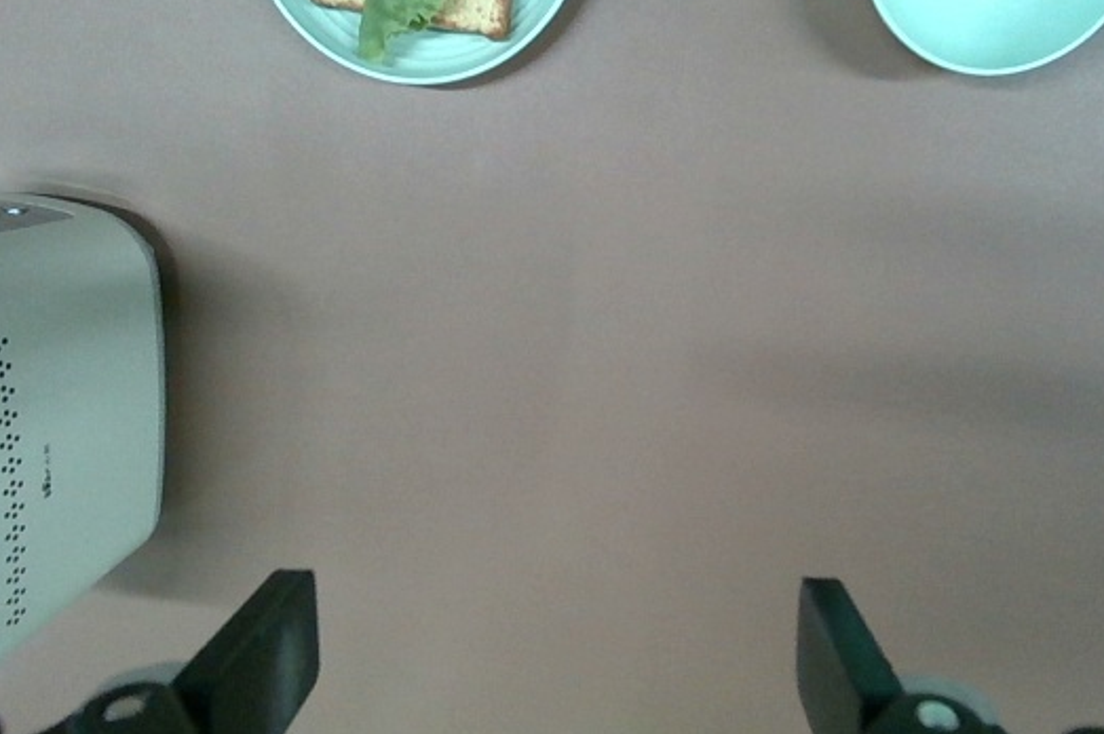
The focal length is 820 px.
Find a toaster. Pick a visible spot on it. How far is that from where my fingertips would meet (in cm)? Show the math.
Where the fingertips would meet: pixel (559, 621), depth ≈ 16.4 cm
Toaster: pixel (43, 283), depth ≈ 43.5 cm
Ahead = object depth - fingertip depth = 43.5 - 16.4 = 27.1 cm
Right of the fingertips ≈ -29.4 cm
Down from the fingertips ≈ -7.8 cm
Total distance = √(ahead² + right² + down²) = √(27.1² + (-29.4)² + (-7.8)²) = 40.7 cm
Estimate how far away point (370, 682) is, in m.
0.609
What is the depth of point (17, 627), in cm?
44.7
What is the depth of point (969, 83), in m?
0.464
